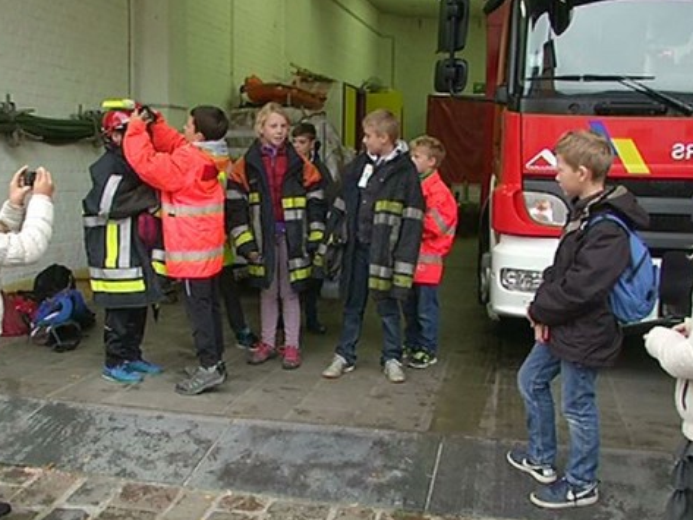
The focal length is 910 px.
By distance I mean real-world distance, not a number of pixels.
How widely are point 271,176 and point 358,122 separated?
12.8 metres

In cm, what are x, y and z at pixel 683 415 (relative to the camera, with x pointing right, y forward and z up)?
(102, 276, -47)

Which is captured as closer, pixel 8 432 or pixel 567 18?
pixel 8 432

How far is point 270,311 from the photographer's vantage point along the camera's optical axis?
6108 millimetres

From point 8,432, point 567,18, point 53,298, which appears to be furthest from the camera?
point 53,298

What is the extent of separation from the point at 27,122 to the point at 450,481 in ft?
16.9

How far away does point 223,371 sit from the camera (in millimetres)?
5461

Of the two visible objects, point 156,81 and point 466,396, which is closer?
point 466,396

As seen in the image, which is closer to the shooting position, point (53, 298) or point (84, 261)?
point (53, 298)

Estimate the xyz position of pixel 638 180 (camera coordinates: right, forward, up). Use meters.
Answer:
(1.68, 5.31, 0.46)

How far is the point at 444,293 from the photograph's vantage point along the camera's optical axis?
9.28m

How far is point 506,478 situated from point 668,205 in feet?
6.84

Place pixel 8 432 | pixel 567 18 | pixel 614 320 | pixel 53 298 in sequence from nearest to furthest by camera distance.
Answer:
pixel 614 320 → pixel 8 432 → pixel 567 18 → pixel 53 298

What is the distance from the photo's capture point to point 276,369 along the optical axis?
19.5 feet

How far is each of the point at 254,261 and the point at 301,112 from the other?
610cm

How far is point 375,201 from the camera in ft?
18.1

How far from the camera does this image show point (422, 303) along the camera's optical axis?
6144 mm

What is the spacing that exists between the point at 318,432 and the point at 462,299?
458 centimetres

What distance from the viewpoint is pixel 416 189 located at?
552 centimetres

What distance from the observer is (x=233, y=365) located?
6039mm

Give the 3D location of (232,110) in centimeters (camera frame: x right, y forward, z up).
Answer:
(-145, 1158, 189)

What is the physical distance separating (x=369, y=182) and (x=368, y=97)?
13212mm

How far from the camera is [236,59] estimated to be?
1200cm
